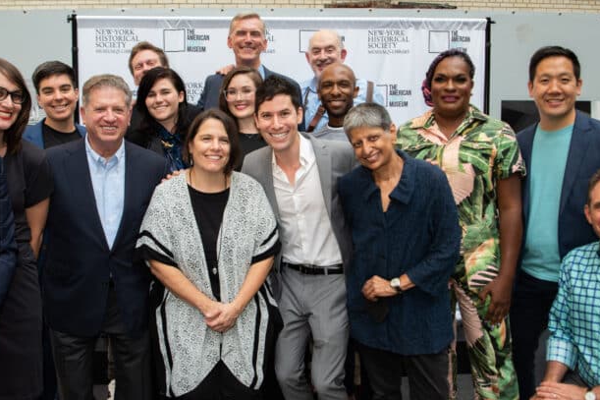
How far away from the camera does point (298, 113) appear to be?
2900 mm

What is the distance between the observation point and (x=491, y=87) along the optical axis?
6098 mm

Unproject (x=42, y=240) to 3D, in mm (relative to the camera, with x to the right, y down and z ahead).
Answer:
(-1450, 226, 3178)

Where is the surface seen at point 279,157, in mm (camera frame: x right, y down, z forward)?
(-108, -220, 2941)

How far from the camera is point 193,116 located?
369cm

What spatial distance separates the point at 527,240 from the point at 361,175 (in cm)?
97

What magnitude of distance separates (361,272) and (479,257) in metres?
0.62

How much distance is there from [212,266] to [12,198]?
0.97 metres

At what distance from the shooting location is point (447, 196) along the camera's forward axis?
2657 millimetres

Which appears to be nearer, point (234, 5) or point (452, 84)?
point (452, 84)

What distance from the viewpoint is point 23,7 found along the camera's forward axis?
8.93 metres

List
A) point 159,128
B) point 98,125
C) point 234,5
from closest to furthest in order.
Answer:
1. point 98,125
2. point 159,128
3. point 234,5

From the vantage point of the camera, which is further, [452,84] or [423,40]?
[423,40]

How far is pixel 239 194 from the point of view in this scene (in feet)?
8.89

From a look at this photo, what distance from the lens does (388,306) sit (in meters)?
2.72

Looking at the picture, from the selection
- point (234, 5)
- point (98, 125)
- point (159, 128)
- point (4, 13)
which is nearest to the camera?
point (98, 125)

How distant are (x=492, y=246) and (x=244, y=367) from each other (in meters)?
1.36

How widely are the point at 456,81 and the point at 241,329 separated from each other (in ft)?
5.33

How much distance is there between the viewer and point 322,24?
569 centimetres

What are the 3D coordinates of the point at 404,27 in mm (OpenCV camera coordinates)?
(1063, -1766, 5738)

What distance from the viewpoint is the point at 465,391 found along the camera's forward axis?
435cm

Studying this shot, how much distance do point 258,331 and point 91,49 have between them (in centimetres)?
399

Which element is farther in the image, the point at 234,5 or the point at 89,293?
the point at 234,5
